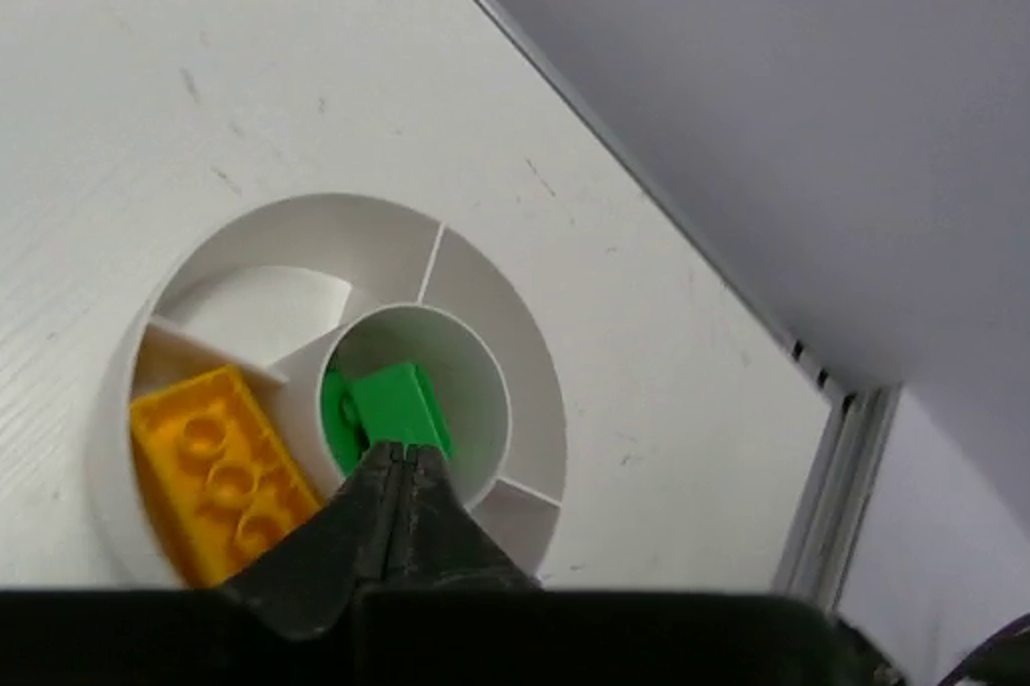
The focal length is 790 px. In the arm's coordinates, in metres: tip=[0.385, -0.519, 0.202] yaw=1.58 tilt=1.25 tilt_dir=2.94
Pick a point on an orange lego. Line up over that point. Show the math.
Orange lego: pixel (225, 493)
Spot straight below the gripper: (275, 504)
Gap right in the picture: about -0.013 m
Gap up in the picture: about 0.002 m
Picture right, in the arm's axes = (cos(yaw), sin(yaw)) = (cos(1.58), sin(1.58)) = (-0.009, 1.000)
Picture up, in the arm's axes = (-sin(yaw), cos(yaw)) = (-1.000, -0.009)
Move = gap right * picture right + gap up * picture up = -0.013 * (-0.009, 1.000) + 0.002 * (-1.000, -0.009) = (-0.002, -0.013) m
New position = tip + move = (0.385, -0.519) + (-0.002, -0.013) = (0.383, -0.532) m
Length of the move = sqrt((-0.002)^2 + (-0.013)^2) = 0.013 m
Lined up before moving (within 0.02 m)? 0.013 < 0.02, so yes
